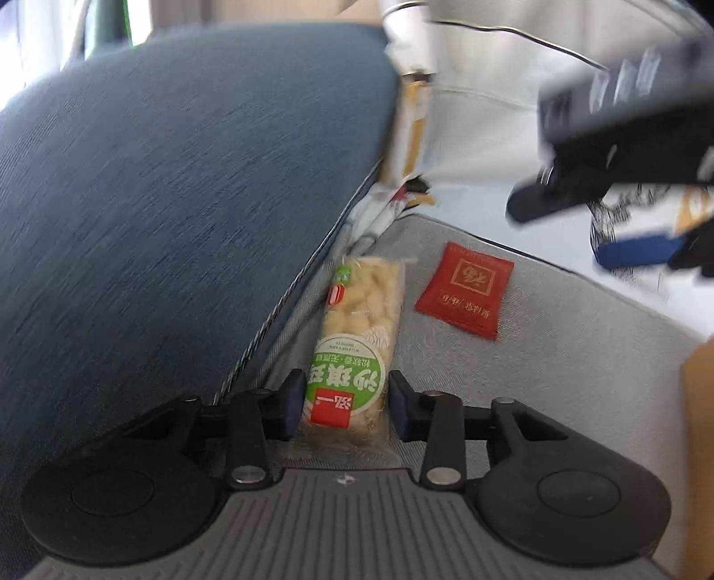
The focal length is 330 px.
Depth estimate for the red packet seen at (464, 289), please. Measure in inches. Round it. approx. 9 in
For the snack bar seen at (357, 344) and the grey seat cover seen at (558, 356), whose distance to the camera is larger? the grey seat cover
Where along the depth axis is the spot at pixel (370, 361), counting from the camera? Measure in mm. approx. 145 mm
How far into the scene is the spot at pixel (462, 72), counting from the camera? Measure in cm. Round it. approx. 30 cm
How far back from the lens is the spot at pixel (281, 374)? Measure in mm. approx. 178 mm
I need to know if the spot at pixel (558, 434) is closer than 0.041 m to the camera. no
